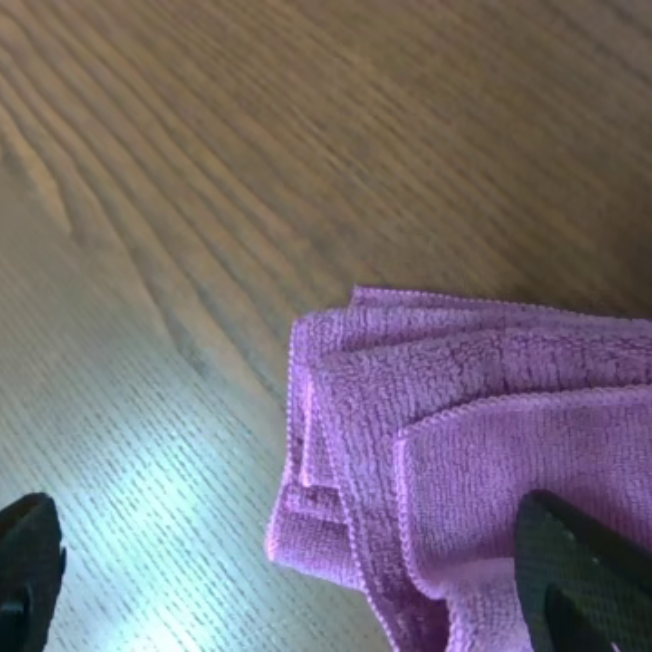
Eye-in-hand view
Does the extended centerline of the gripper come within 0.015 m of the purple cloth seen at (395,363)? no
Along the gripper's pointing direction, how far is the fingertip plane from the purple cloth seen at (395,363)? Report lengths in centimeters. 8.3
